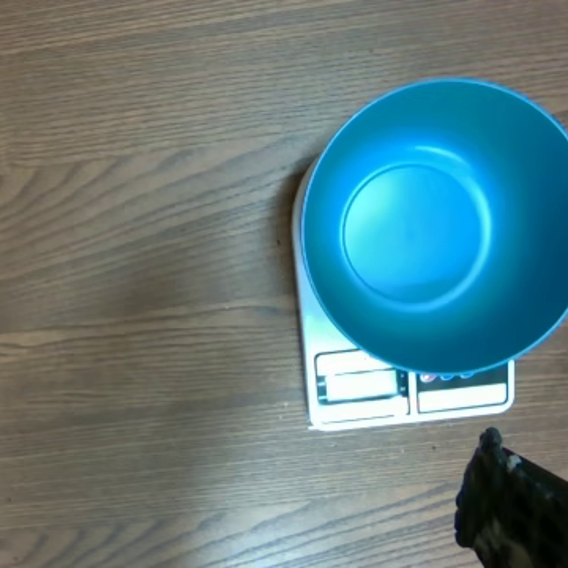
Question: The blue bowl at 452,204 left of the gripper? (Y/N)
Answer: N

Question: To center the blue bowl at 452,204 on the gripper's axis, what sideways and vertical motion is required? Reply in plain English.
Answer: Aligning the claw with the blue bowl at 452,204 in the gripper frame takes 15.6 cm to the right and 3.4 cm down.

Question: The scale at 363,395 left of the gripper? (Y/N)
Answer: N

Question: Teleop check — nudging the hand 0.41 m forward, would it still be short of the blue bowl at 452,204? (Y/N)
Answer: N

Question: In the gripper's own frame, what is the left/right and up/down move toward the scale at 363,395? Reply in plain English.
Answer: Aligning the claw with the scale at 363,395 in gripper coordinates takes 10.1 cm to the right and 16.8 cm down.

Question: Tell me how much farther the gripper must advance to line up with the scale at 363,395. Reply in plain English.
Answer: Along the gripper's pointing direction, the scale at 363,395 lies ahead of the fingertips by 23.5 cm.

